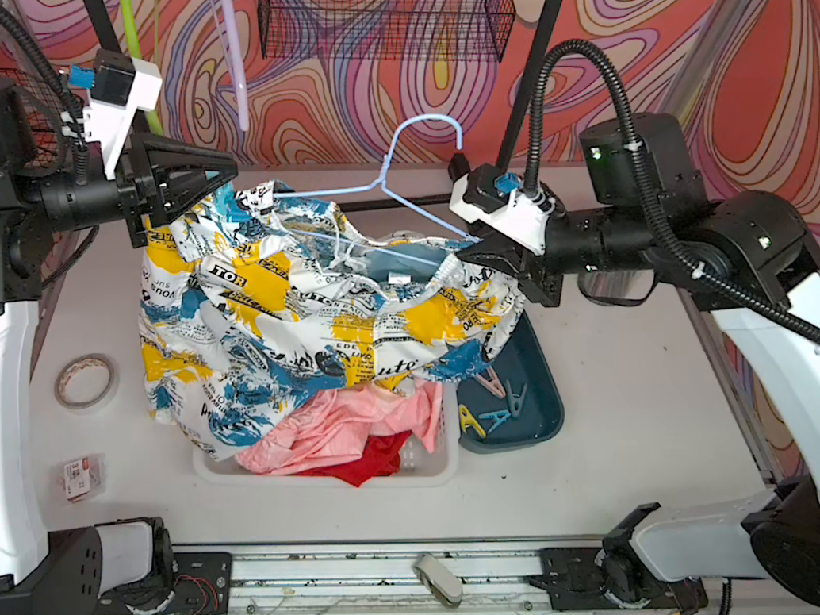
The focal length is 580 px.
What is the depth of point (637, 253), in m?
0.463
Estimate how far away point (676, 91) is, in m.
1.110
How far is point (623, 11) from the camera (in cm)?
100.4
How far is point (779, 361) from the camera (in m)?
0.396
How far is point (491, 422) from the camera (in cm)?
87.1
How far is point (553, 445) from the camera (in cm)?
84.0
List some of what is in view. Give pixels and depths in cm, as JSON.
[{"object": "yellow clothespin", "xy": [466, 420], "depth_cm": 87.1}, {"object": "red shorts", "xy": [382, 455], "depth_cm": 77.4}, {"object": "teal grey clothespin", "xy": [515, 400], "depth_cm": 89.0}, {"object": "paperclip box", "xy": [83, 474], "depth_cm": 81.4}, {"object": "white pedal on rail", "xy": [446, 586], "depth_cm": 71.8}]
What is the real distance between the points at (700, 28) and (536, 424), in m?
0.741
